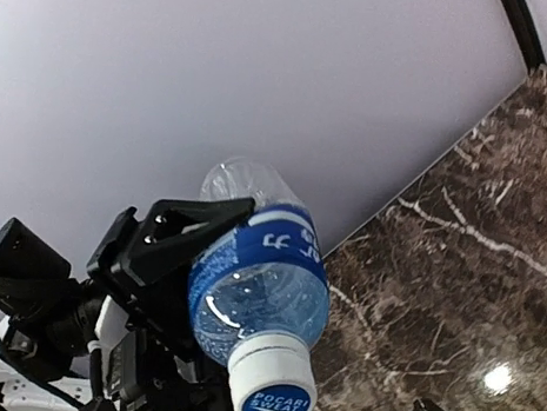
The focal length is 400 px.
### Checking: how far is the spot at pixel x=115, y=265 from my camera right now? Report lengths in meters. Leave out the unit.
0.216

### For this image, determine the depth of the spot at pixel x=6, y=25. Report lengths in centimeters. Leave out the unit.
37.7

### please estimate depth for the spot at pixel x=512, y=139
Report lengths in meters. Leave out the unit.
0.496

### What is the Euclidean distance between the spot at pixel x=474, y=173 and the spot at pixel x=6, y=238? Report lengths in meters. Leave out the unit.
0.537

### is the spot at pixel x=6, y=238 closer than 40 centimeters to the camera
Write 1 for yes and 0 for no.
1

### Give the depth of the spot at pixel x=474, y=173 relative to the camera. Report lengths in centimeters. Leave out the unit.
50.6

